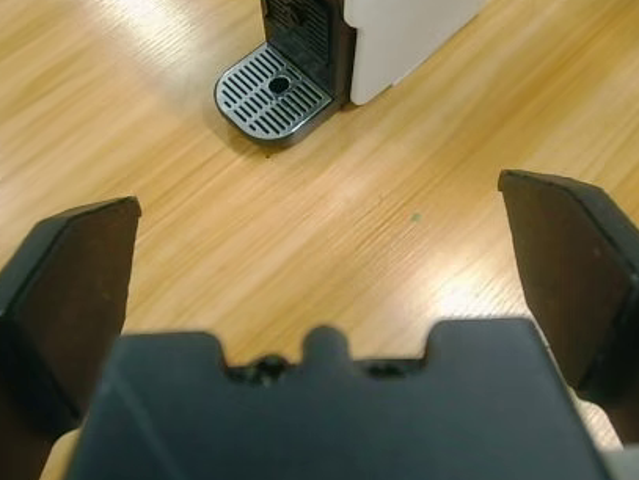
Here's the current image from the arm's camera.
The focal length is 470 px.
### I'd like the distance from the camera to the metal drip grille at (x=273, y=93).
38.7 cm

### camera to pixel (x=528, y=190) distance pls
11.1 cm

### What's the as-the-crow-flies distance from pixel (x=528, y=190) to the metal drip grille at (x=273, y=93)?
31.1 cm

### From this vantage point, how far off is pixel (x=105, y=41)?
43.2 cm

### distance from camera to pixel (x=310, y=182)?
38.7 cm

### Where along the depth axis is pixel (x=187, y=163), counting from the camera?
39.1 cm

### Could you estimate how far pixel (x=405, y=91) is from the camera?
42.0 cm

